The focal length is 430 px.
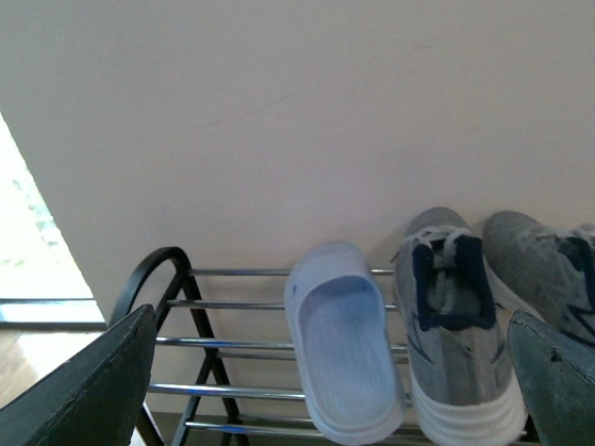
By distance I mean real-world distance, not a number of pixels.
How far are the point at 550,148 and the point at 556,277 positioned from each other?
169mm

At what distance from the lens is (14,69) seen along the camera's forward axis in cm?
47.8

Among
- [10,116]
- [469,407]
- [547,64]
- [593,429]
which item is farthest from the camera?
[10,116]

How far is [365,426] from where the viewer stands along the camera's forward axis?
12.51 inches

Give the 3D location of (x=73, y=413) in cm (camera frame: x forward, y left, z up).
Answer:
(6.7, 3.5, -3.0)

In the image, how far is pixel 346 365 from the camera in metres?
0.374

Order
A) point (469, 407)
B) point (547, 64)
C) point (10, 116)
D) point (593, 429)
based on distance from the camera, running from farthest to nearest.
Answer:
point (10, 116) > point (547, 64) > point (469, 407) > point (593, 429)

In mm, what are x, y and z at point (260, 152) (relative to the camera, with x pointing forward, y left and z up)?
(483, 42, 80)

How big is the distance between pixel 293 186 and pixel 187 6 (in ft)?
0.709

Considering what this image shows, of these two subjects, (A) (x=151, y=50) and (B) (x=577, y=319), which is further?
(A) (x=151, y=50)

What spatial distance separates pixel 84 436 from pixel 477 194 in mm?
472

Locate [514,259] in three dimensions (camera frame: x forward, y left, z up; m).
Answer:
(0.396, -0.204, -0.034)

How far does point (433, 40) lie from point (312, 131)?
14.8cm

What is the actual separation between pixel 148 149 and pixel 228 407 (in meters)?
0.448

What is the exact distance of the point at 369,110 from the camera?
44.0cm

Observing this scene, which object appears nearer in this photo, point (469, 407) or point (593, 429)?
point (593, 429)

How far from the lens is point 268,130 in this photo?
467 millimetres

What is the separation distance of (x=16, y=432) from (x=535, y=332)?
0.096 metres

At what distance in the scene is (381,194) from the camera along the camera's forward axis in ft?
1.607

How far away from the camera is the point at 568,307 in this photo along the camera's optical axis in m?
0.310

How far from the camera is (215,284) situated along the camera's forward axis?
597 millimetres

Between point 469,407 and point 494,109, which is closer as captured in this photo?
point 469,407

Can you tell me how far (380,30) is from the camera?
0.400 m
